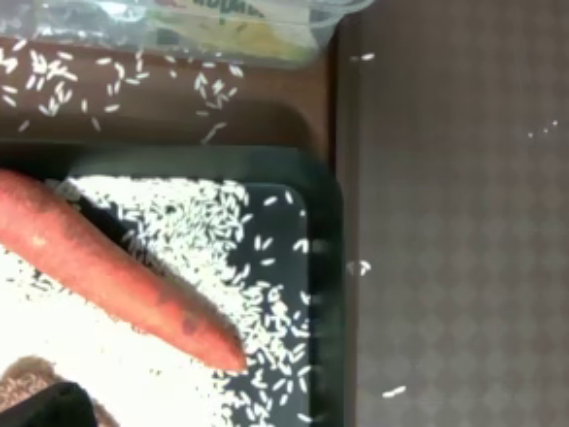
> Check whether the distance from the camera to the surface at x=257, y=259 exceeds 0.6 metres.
Nope
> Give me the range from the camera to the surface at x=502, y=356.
31.3 centimetres
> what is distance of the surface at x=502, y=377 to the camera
31.1 centimetres
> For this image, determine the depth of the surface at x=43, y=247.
27.6 centimetres
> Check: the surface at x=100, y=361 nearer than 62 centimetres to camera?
Yep
